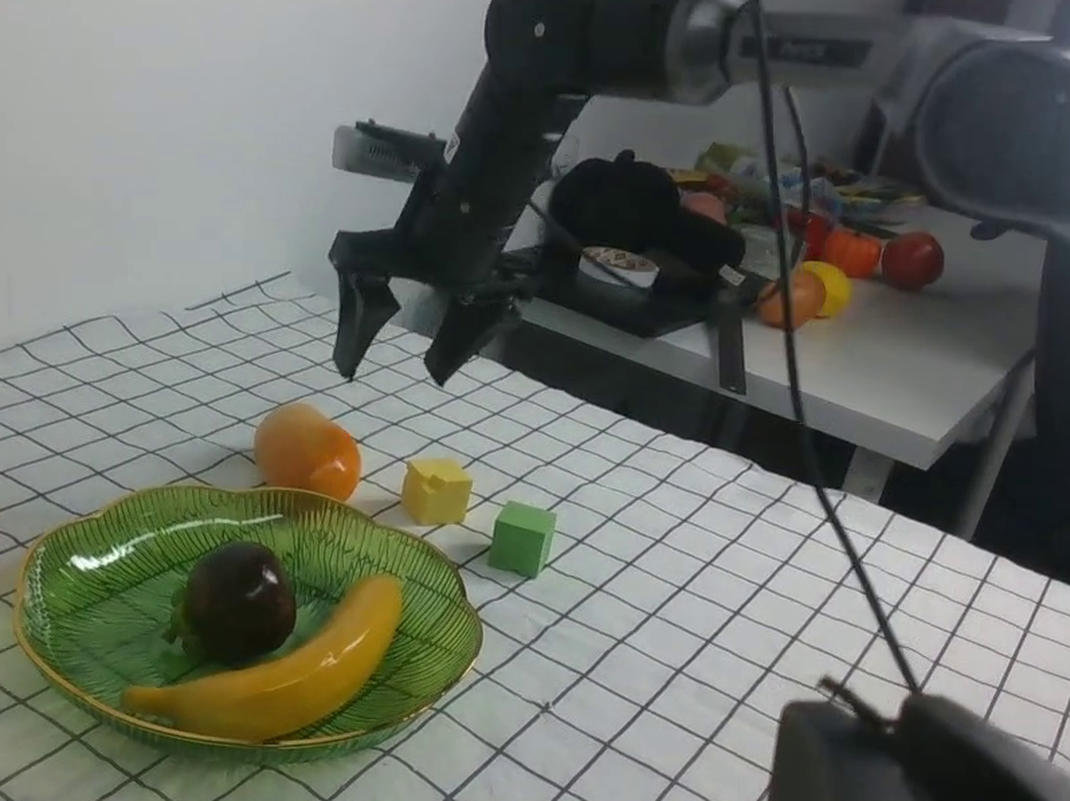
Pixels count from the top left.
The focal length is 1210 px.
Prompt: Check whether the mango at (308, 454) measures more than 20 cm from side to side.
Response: no

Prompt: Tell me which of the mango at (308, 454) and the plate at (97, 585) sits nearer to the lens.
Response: the plate

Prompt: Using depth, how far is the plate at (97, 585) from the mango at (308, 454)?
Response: around 17.7 cm

